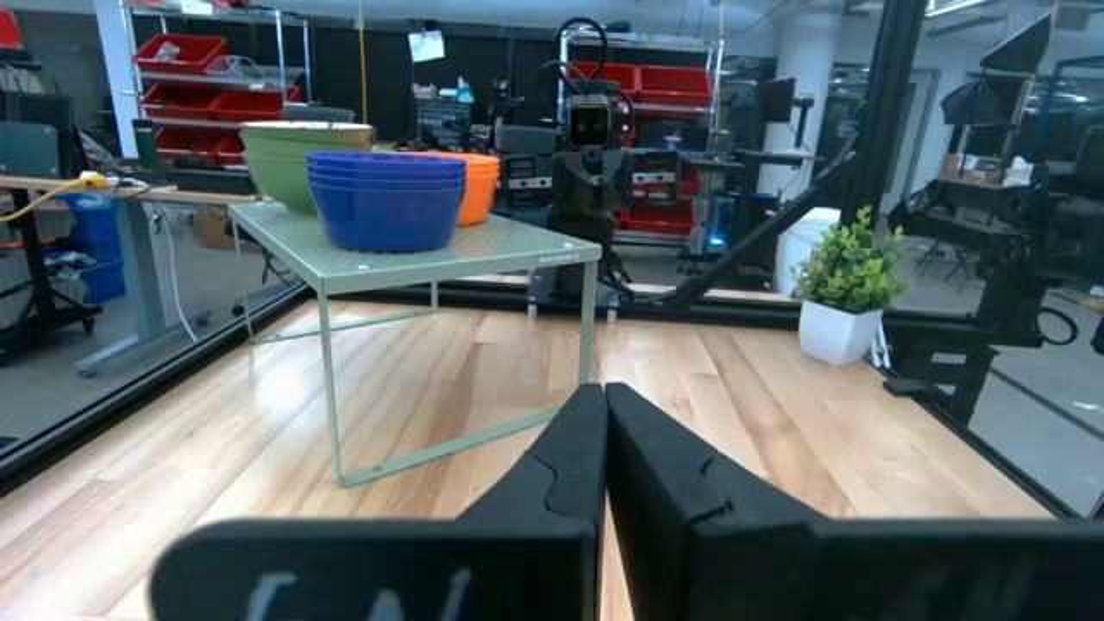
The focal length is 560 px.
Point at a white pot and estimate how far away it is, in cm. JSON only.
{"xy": [837, 333], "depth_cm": 63.4}
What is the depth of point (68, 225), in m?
2.865
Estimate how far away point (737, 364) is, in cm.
63.3
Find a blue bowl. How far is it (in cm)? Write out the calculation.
Position in the image: (376, 221)
Opposite edges: (320, 216), (456, 221)
Size in the image = √((456 - 320)² + (221 - 216)²) = 136 px
Real size ≈ 9.6 cm
Depth = focal length × real size / size in the image = 560 × 9.6 / 136 = 39.5 cm
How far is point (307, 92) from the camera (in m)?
4.516
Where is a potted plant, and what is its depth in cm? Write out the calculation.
Position in the image: (849, 285)
Opposite edges: (804, 349), (876, 240)
Size in the image = √((876 - 804)² + (349 - 240)²) = 131 px
Real size ≈ 14.7 cm
Depth = focal length × real size / size in the image = 560 × 14.7 / 131 = 62.8 cm
